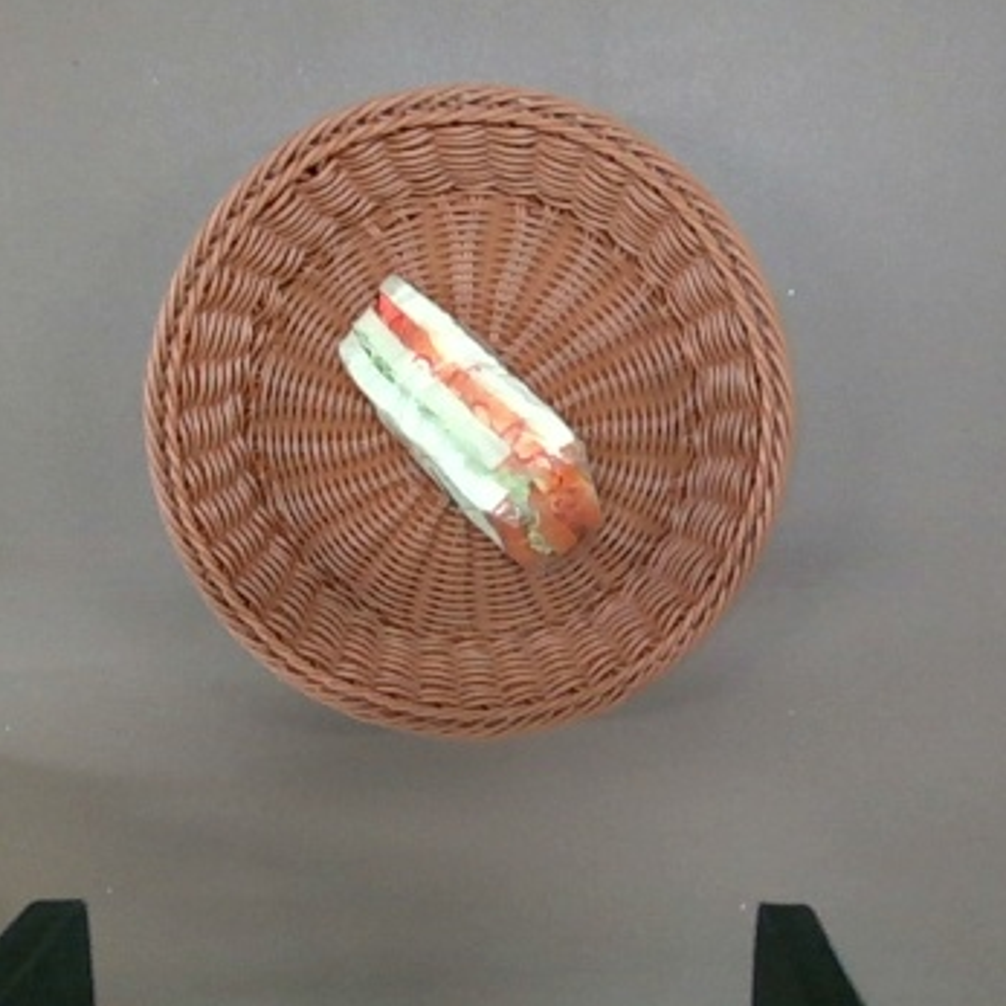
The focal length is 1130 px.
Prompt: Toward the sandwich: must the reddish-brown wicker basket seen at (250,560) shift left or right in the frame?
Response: right

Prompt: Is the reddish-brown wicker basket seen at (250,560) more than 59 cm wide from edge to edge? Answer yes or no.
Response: no

